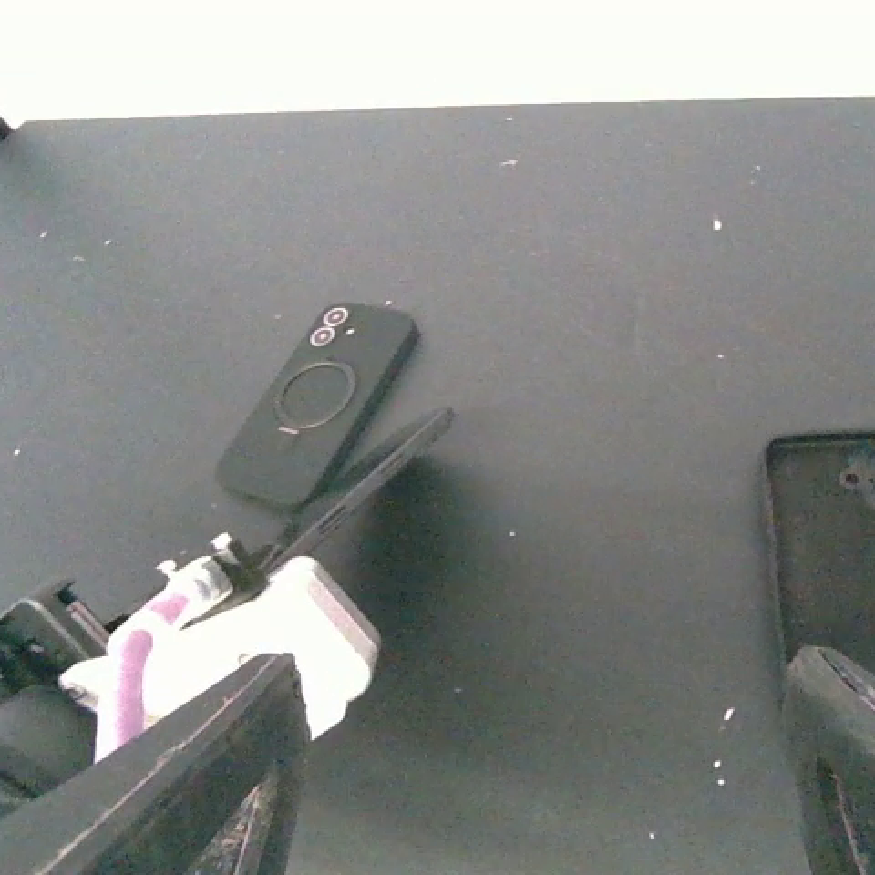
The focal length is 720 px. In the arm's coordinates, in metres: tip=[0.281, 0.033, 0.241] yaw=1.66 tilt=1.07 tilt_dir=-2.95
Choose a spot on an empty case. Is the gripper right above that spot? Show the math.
Empty case: at (864, 566)
Spot straight below the gripper: (647, 851)
Offset right in the picture ≈ 0.108 m
Offset up in the picture ≈ 0.113 m
Picture right, in the arm's axes = (cos(yaw), sin(yaw)) = (cos(1.66), sin(1.66)) = (-0.089, 0.996)
Picture up, in the arm's axes = (-sin(yaw), cos(yaw)) = (-0.996, -0.089)
Move = offset right * picture right + offset up * picture up = 0.108 * (-0.089, 0.996) + 0.113 * (-0.996, -0.089) = (-0.122, 0.098) m
Goal = tip + move = (0.281, 0.033) + (-0.122, 0.098) = (0.159, 0.131) m
Length of the move = sqrt((-0.122)^2 + 0.098^2) = 0.156 m
Lined up (within 0.02 m)? 0.156 >= 0.02, so no
